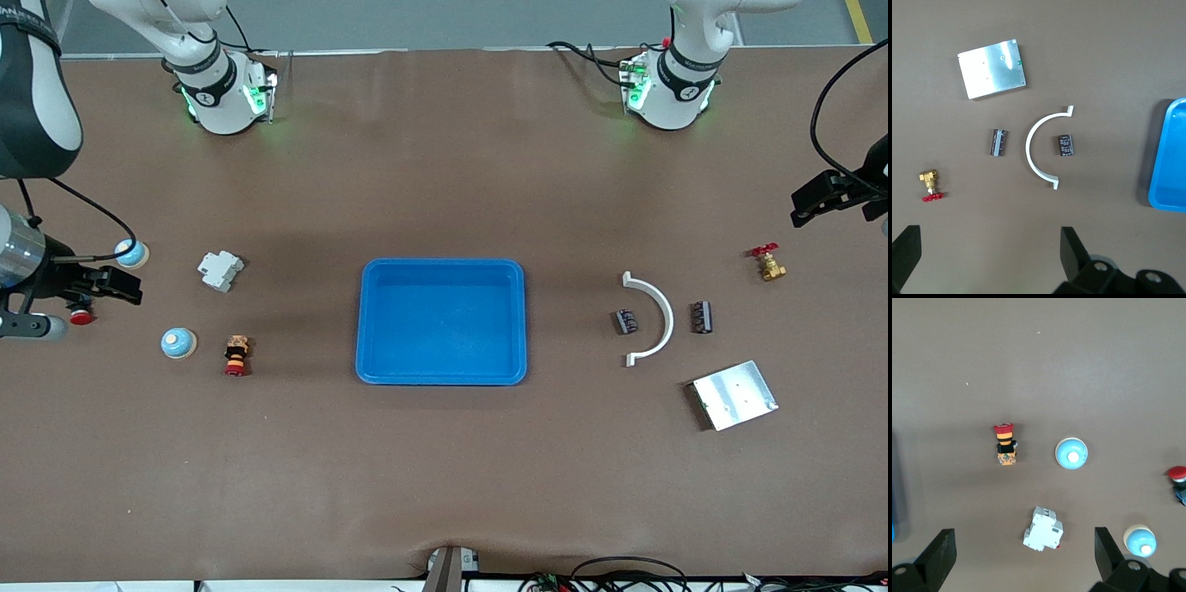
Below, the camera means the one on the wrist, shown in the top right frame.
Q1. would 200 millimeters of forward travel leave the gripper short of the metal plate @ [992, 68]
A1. yep

